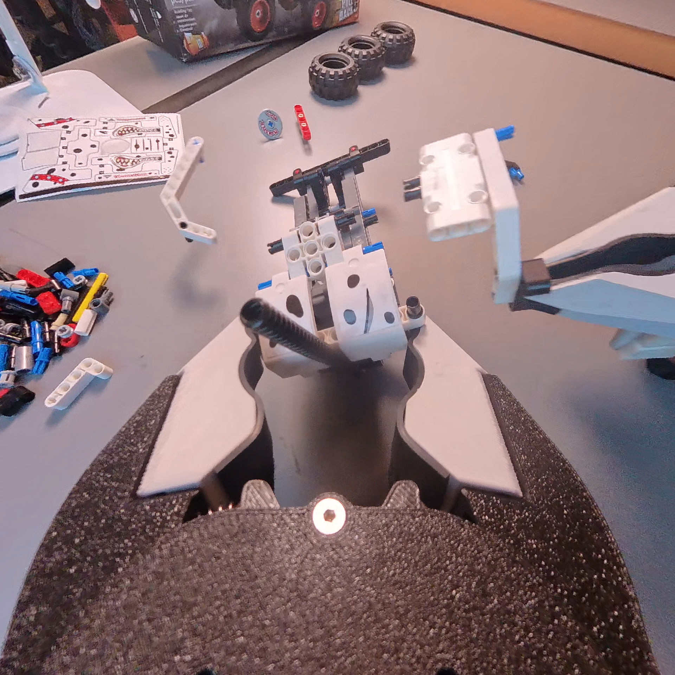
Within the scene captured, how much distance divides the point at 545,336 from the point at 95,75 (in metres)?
0.532

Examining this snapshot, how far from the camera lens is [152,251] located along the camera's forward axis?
0.706 feet

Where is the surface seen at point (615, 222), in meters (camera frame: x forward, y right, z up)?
(0.110, 0.108, 0.045)

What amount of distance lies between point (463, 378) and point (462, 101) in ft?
1.260

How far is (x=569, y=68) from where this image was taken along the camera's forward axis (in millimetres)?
369

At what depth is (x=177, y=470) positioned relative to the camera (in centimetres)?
6.3

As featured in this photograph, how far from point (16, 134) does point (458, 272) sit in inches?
15.93

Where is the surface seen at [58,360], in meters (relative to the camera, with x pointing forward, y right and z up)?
(0.175, -0.172, -0.014)

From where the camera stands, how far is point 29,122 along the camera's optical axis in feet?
0.856

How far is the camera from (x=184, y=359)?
178mm

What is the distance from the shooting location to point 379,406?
17.0cm

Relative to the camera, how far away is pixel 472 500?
0.059 meters

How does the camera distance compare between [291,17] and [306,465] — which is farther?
[291,17]

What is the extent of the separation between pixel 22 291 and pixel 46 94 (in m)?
0.261

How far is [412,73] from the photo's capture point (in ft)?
1.155

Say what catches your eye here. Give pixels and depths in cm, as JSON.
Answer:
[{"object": "detached white panel", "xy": [464, 190], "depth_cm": 11.4}, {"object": "chassis", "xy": [330, 233], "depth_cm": 12.3}, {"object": "grey table", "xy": [547, 109], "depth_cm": 32.4}]

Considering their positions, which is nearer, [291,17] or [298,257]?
[298,257]

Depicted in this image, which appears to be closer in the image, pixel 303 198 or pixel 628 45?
pixel 303 198
